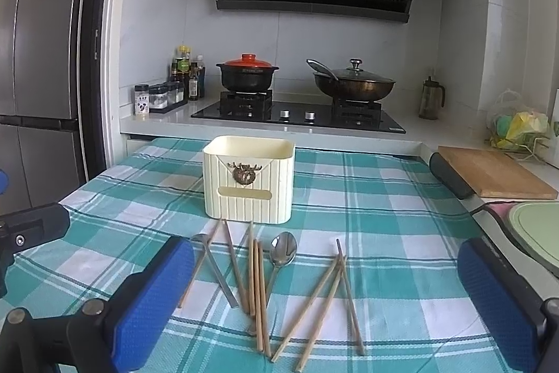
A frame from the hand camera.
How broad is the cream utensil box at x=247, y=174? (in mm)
159 mm.

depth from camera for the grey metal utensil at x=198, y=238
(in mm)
474 mm.

